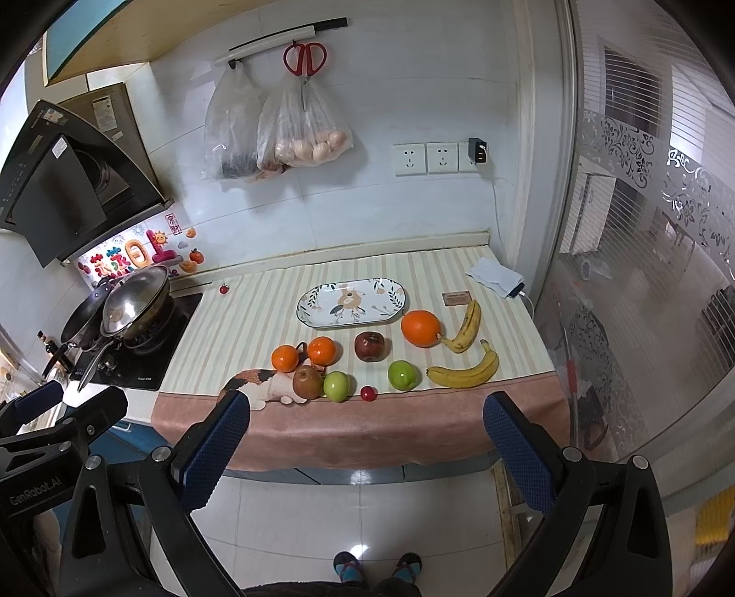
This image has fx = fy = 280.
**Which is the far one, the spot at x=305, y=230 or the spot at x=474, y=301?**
In this photo, of the spot at x=305, y=230 and the spot at x=474, y=301, the more distant one is the spot at x=305, y=230.

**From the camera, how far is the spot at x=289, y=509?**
Measured from the camera, the spot at x=289, y=509 is 100.7 centimeters away.

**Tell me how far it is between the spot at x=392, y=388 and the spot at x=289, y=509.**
Straight-line distance, the spot at x=392, y=388 to the spot at x=289, y=509: 93.9 centimeters.

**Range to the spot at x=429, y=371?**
The range from the camera to the spot at x=429, y=371 is 53.2 centimeters.

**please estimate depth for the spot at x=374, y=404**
By my estimate, the spot at x=374, y=404 is 52.8 centimeters from the camera.

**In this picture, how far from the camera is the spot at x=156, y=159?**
In camera coordinates, the spot at x=156, y=159 has a depth of 59.4 centimeters.

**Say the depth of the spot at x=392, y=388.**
Measured from the camera, the spot at x=392, y=388 is 54.8 centimeters away.

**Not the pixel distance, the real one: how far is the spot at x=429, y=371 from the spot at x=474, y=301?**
The spot at x=429, y=371 and the spot at x=474, y=301 are 23.1 centimeters apart.

